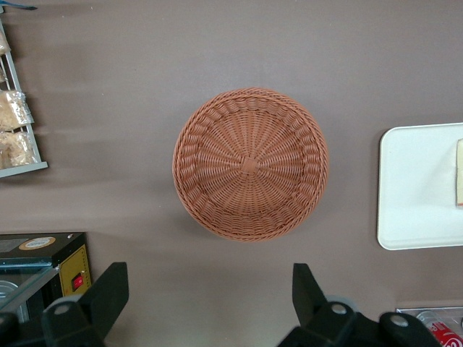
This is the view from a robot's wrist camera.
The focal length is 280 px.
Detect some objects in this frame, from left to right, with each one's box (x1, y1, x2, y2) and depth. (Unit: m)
clear plastic food bag: [0, 90, 33, 131]; 0.521 m
clear plastic food bag: [0, 132, 38, 167]; 0.538 m
clear plastic food bag: [0, 144, 11, 169]; 0.527 m
round wicker basket: [173, 88, 328, 241]; 0.567 m
white rectangular tray: [378, 123, 463, 250]; 0.594 m
red soda can: [417, 311, 463, 347]; 0.637 m

